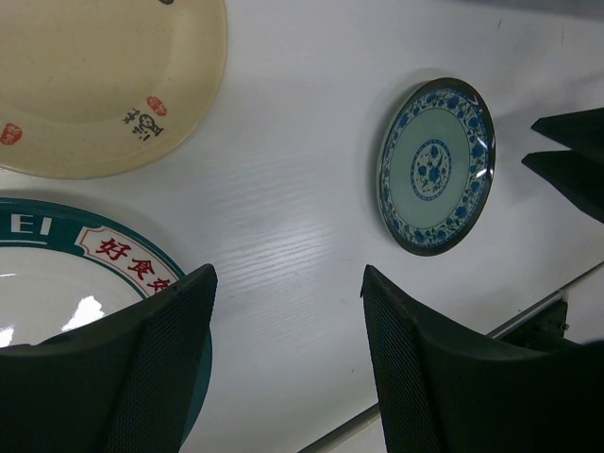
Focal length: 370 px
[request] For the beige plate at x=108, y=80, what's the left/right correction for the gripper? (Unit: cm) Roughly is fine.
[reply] To be in line with the beige plate at x=108, y=80, the fingertips should slide 9 cm left.
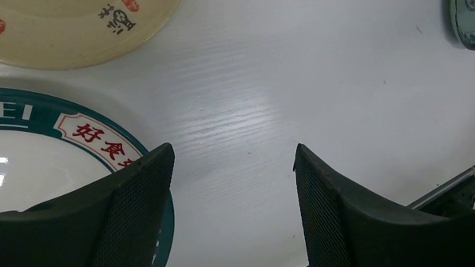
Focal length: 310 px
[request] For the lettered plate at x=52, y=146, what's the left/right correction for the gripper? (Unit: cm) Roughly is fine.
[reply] To be in line with the lettered plate at x=52, y=146, the fingertips should slide 11 cm left.
